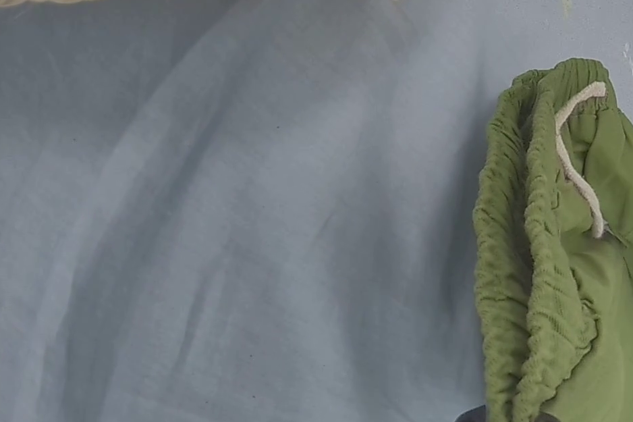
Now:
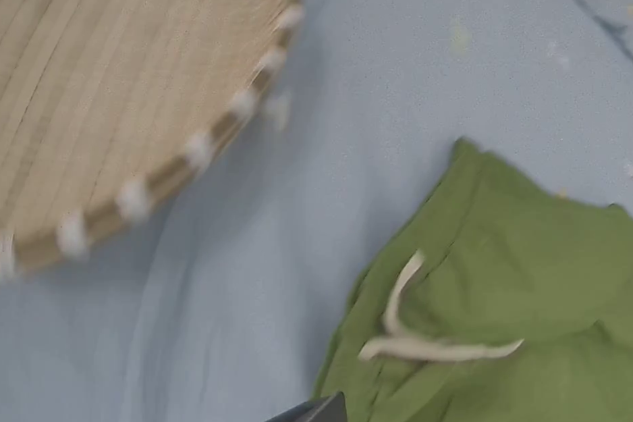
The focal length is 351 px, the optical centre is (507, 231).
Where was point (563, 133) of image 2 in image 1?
hidden
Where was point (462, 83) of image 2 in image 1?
[564, 46]
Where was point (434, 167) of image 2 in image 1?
hidden
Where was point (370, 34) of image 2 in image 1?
out of view
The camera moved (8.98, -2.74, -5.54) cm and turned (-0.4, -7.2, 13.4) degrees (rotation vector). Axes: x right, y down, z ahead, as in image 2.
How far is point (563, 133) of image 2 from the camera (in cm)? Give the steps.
Match in image 1: hidden, so can't triangulate
Depth by eye ≈ 45.0 cm
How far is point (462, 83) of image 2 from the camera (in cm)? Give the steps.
Match in image 1: (564, 46)
Lens distortion: too large to triangulate
Depth by eye ≈ 33.1 cm
